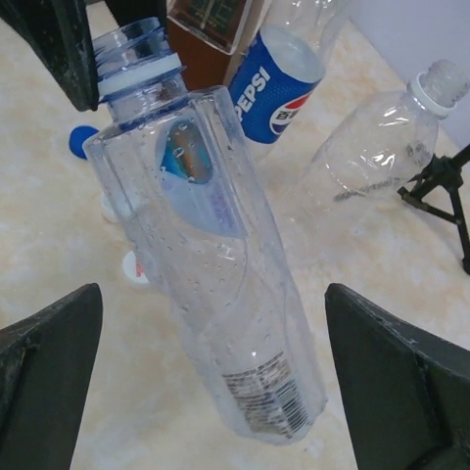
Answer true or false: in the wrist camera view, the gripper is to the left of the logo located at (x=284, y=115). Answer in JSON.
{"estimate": "true"}
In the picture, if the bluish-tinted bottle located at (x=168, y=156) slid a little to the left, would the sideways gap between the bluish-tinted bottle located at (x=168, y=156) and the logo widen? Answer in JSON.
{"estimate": "yes"}
